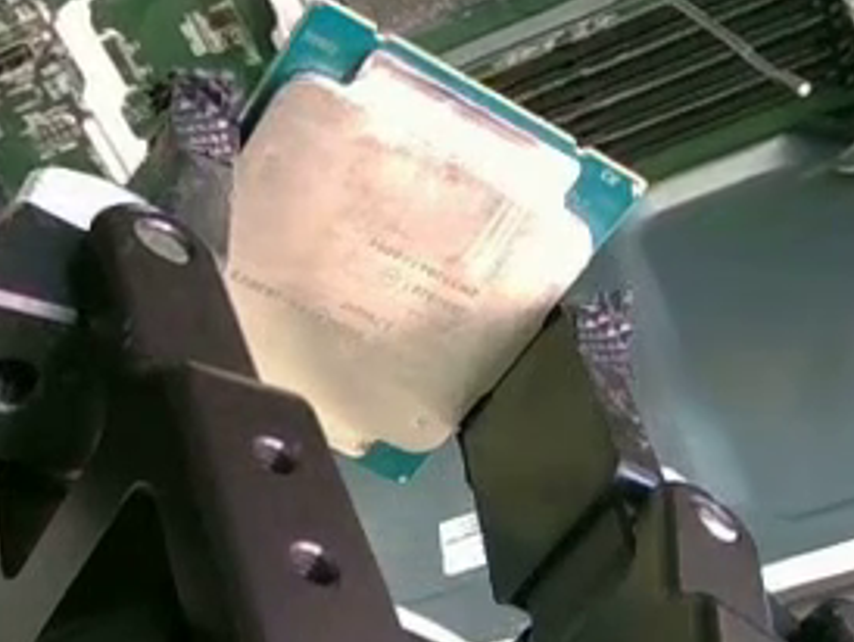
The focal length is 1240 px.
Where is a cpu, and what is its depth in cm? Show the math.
Location: (422, 269)
Endpoints: (232, 160), (531, 339)
Size in the image = √((531 - 232)² + (339 - 160)²) = 348 px
Physical size ≈ 4.2 cm
Distance = focal length × physical size / size in the image = 1240 × 4.2 / 348 = 15.0 cm
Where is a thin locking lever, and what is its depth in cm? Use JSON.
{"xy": [774, 67], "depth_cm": 31.2}
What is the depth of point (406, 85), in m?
0.14
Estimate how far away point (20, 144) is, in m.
0.33
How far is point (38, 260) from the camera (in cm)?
10.9
